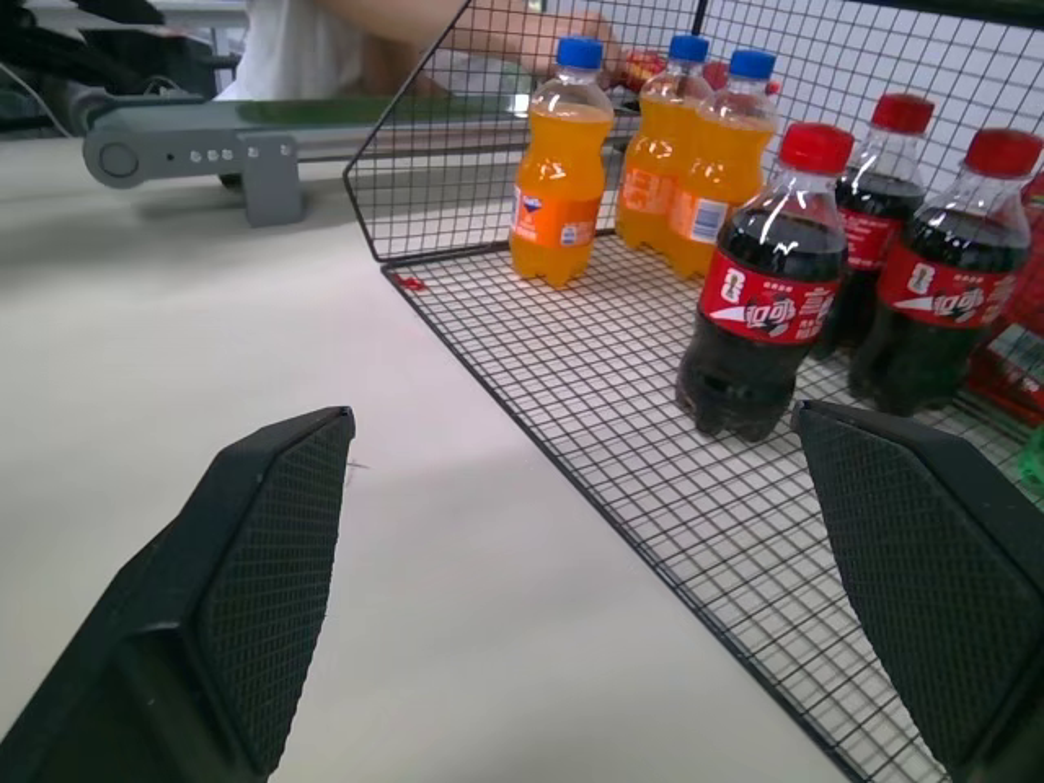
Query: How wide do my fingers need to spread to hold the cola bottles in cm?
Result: 6.7
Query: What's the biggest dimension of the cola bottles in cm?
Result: 15.8
